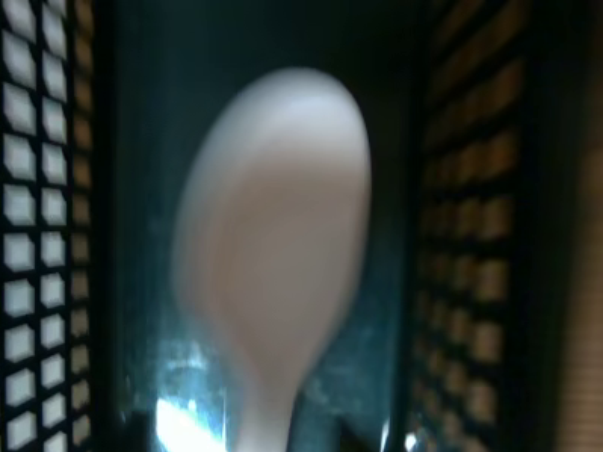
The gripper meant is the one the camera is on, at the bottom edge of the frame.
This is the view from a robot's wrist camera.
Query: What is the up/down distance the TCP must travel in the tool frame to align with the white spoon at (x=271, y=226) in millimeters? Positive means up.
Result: +18
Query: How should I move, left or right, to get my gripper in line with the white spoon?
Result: right
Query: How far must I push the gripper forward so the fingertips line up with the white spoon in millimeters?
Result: 79
